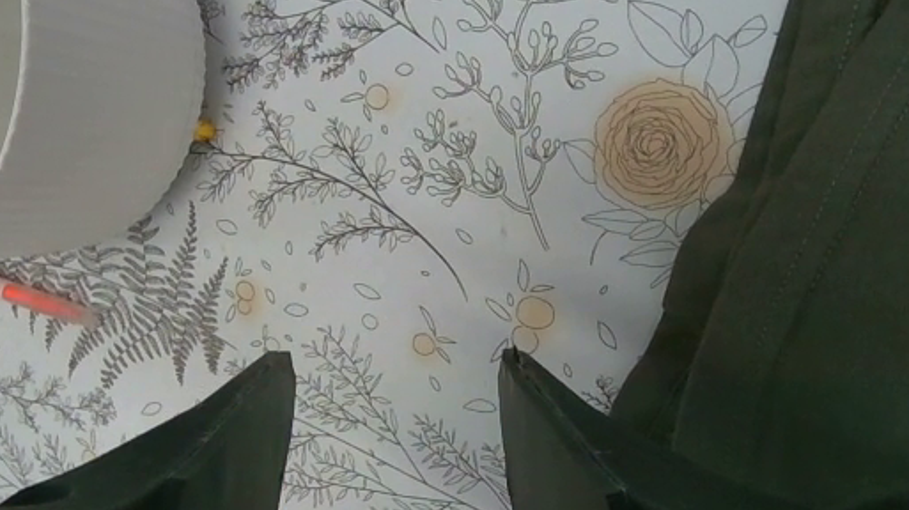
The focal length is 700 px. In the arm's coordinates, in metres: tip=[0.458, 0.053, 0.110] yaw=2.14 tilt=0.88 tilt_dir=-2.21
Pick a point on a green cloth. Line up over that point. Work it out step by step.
Green cloth: at (803, 365)
Going straight down, the gripper lands at: (509, 314)
Gap right in the image ≈ 0.085 m
Gap up in the image ≈ -0.005 m
Image right, in the arm's axes = (cos(yaw), sin(yaw)) = (cos(2.14), sin(2.14)) = (-0.539, 0.842)
Image up, in the arm's axes = (-sin(yaw), cos(yaw)) = (-0.842, -0.539)
Move = gap right · image right + gap up · image up = 0.085 · (-0.539, 0.842) + (-0.005) · (-0.842, -0.539) = (-0.042, 0.074) m
New position = tip + move = (0.458, 0.053) + (-0.042, 0.074) = (0.416, 0.127) m
Length of the move = √((-0.042)² + 0.074²) = 0.085 m
Lined up to begin with (within 0.02 m)? 0.085 ≥ 0.02, so no
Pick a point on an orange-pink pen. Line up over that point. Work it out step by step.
Orange-pink pen: at (52, 305)
Going straight down, the gripper lands at: (509, 314)
Gap right in the image ≈ -0.218 m
Gap up in the image ≈ -0.007 m
Image right, in the arm's axes = (cos(yaw), sin(yaw)) = (cos(2.14), sin(2.14)) = (-0.539, 0.842)
Image up, in the arm's axes = (-sin(yaw), cos(yaw)) = (-0.842, -0.539)
Move = gap right · image right + gap up · image up = -0.218 · (-0.539, 0.842) + (-0.007) · (-0.842, -0.539) = (0.123, -0.180) m
New position = tip + move = (0.458, 0.053) + (0.123, -0.180) = (0.581, -0.127) m
Length of the move = √(0.123² + (-0.180)²) = 0.218 m
Lined up to begin with (within 0.02 m)? 0.218 ≥ 0.02, so no
